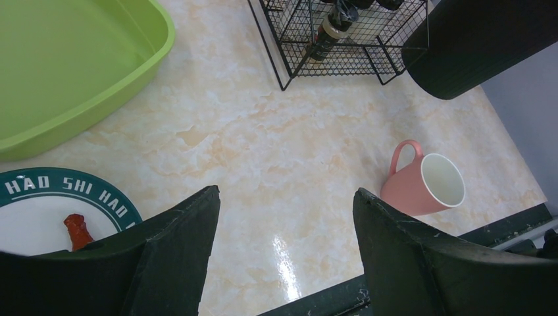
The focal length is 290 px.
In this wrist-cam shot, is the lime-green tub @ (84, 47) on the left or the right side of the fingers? left
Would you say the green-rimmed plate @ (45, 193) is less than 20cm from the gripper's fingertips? No
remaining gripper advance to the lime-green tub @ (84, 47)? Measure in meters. 0.280
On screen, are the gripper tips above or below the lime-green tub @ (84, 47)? Below
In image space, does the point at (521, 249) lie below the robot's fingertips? Yes
